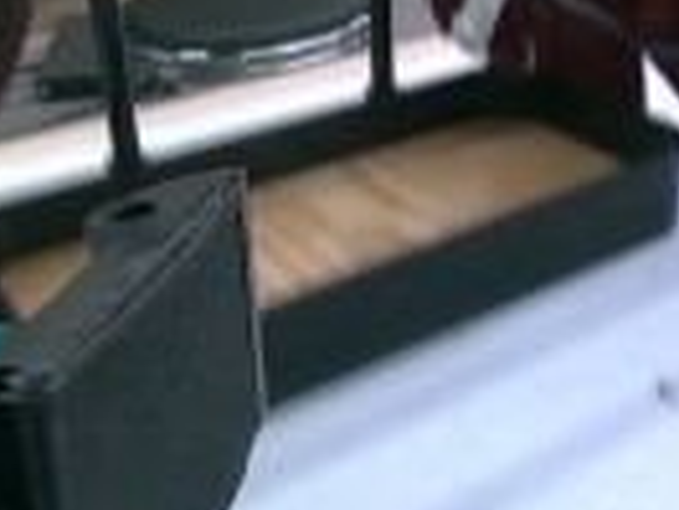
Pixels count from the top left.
(1) which of pixel 126,255 and pixel 480,90 does the camera see from farther away
Solution: pixel 480,90
(2) which of pixel 635,327 and pixel 311,141 does the camera see from farther away
Solution: pixel 311,141
(3) which of pixel 403,471 and pixel 599,208 does the camera see from farther away
Solution: pixel 599,208
(4) i need the depth for pixel 609,255
Use centimetres. Digits only.
Solution: 33.1
(5) Distance, pixel 480,90 to pixel 403,471? Use centimetres. Digits only.
Solution: 18.2
